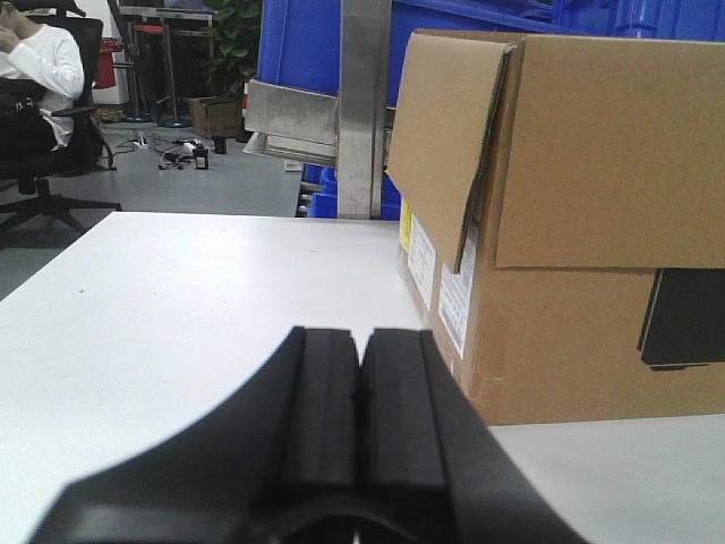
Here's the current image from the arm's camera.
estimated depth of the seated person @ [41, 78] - 89.1 inches
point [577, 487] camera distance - 12.2 inches
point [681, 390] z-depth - 14.4 inches
